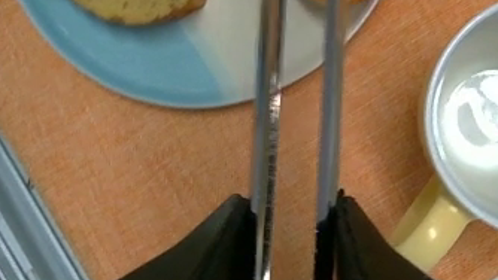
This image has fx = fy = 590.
Relative to the hand, does the plate at x=194, y=61 fall on the left or right? Left
After a 20 centimeters push forward along its pointing axis, is the end effector still shy of the plate at x=194, y=61? No
